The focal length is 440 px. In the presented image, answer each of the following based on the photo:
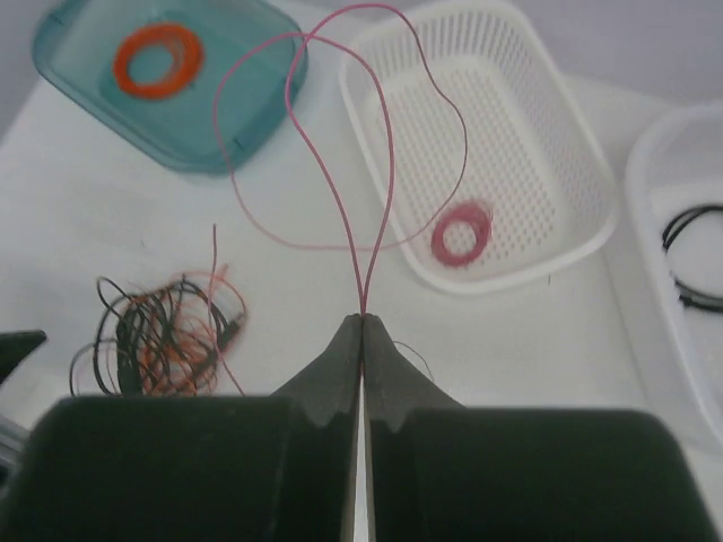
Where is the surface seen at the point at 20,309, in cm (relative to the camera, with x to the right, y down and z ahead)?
(-45.8, 5.1, 57.8)

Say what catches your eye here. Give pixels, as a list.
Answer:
- doubled red cable (364,277)

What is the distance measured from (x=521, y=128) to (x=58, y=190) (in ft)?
2.14

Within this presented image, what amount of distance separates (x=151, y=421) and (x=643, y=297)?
0.48 m

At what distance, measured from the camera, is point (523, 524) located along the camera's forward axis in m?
0.03

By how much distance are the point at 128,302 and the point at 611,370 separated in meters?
0.60

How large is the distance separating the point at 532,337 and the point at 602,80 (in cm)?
36.7

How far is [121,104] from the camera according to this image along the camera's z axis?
643 mm

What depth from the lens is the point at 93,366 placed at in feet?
1.81

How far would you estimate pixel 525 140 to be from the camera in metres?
0.57

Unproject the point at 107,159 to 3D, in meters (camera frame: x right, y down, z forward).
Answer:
(-0.369, -0.162, 0.627)

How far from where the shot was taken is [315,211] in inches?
22.82

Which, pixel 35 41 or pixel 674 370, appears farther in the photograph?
pixel 35 41

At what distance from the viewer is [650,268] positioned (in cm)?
38.3

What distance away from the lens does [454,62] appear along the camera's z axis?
23.73 inches

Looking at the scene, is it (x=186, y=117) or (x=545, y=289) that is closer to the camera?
(x=545, y=289)

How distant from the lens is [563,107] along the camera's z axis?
505 mm

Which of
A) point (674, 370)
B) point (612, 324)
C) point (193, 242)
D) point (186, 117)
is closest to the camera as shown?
point (674, 370)
